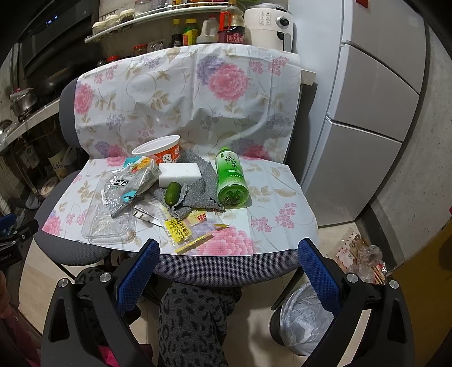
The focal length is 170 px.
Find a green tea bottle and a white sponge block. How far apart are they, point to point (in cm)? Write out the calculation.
Green tea bottle: at (232, 178), depth: about 35.7 cm
White sponge block: at (179, 174), depth: about 38.8 cm
Difference across the image: about 11.9 cm
Depth difference = 38.8 - 35.7 = 3.1 cm
Total distance = sqrt(difference across the image^2 + depth difference^2) = sqrt(11.9^2 + 3.1^2) = 12.3 cm
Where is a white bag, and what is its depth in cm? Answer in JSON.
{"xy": [305, 318], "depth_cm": 41.0}
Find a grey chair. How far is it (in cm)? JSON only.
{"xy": [226, 268], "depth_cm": 28.6}
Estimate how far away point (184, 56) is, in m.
0.36
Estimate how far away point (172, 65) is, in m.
0.37
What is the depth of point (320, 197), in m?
0.68
